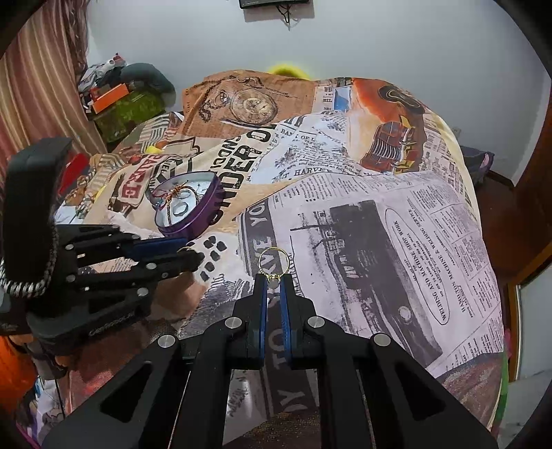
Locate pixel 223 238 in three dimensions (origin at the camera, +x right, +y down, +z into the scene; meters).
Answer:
(-0.041, 0.009, 0.186)

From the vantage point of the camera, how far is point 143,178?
317 millimetres

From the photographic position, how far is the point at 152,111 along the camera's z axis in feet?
4.29

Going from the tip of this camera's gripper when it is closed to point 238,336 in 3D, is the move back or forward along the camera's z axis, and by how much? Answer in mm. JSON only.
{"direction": "back", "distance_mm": 58}

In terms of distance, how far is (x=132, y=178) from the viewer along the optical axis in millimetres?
315

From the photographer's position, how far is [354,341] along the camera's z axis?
0.218ft

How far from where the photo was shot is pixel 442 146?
0.32 metres

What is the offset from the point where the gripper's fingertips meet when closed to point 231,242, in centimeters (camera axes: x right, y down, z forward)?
(-3.3, -2.4, 5.2)

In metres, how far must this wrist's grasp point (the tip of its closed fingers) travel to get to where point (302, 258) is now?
0.05

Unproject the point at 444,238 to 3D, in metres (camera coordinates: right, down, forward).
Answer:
(0.187, 0.010, 0.170)

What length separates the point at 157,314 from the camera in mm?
143

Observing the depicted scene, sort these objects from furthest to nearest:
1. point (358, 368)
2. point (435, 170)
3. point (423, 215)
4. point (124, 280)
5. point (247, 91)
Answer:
point (247, 91) > point (435, 170) > point (423, 215) > point (124, 280) > point (358, 368)

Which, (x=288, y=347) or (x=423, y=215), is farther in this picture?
(x=423, y=215)

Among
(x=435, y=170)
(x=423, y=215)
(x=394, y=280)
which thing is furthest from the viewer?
(x=435, y=170)

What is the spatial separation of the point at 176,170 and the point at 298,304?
302 millimetres

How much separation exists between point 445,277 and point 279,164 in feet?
0.82

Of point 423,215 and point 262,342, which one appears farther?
point 423,215

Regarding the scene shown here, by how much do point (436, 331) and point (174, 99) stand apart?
1.91 meters

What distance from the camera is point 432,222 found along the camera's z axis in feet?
0.61

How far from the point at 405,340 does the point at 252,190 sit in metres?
0.24

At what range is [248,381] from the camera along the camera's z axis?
104 mm

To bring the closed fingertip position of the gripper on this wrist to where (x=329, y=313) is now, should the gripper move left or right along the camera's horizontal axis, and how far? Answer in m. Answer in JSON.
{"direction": "right", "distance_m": 0.042}

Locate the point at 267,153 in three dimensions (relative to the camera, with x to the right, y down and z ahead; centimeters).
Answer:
(-0.2, -11.7, 32.0)

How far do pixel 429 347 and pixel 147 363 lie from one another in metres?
0.18

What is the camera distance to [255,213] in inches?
7.87

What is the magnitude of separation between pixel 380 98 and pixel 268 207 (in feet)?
1.71

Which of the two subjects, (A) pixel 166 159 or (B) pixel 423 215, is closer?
(B) pixel 423 215
